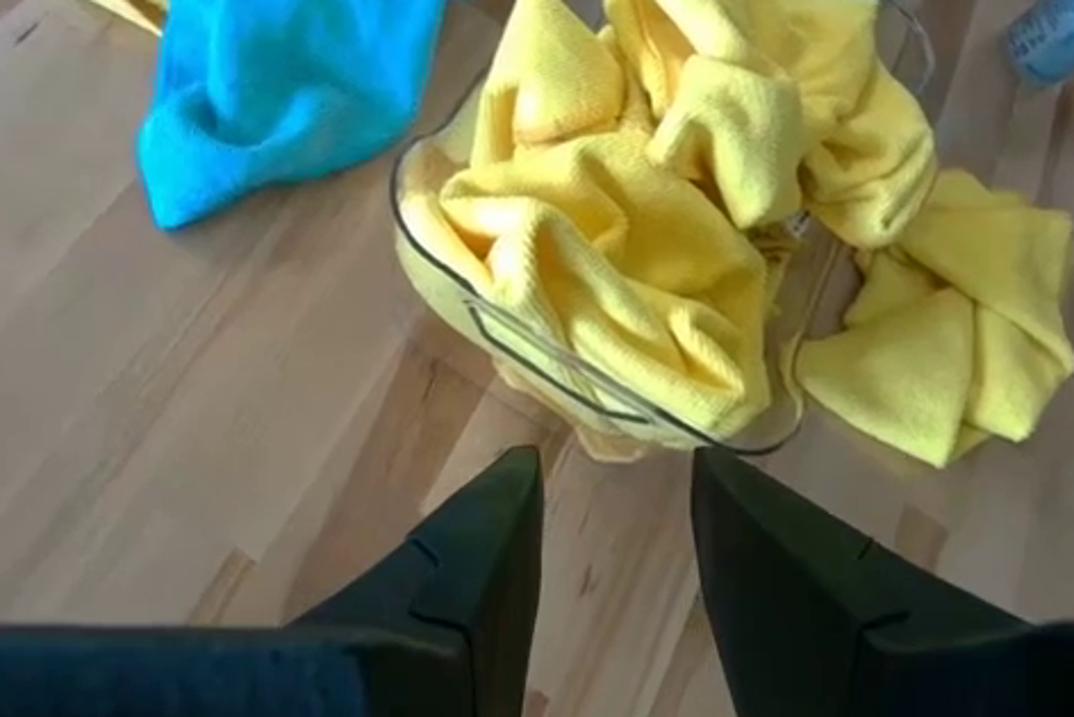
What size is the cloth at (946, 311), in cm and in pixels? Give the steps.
Physical size ≈ 12.8 cm
Edges: (862, 255), (1058, 385)
Size in the image = √((1058 - 862)² + (385 - 255)²) = 235 px
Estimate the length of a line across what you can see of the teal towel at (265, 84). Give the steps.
Physical size ≈ 11.9 cm
Edges: (158, 84), (424, 84)
Size in the image = 424 - 158 = 266 px
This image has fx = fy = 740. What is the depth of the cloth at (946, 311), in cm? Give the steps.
Depth = focal length × physical size / size in the image = 740 × 12.8 / 235 = 40.3 cm
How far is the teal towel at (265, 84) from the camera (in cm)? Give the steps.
Depth = focal length × physical size / size in the image = 740 × 11.9 / 266 = 33.1 cm
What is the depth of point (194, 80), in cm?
32.9
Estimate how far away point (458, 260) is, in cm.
24.2
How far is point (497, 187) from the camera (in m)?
0.268
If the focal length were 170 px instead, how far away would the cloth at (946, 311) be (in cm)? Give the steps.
Depth = focal length × physical size / size in the image = 170 × 12.8 / 235 = 9.3 cm
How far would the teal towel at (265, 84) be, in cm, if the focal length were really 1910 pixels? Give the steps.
Depth = focal length × physical size / size in the image = 1910 × 11.9 / 266 = 85.4 cm
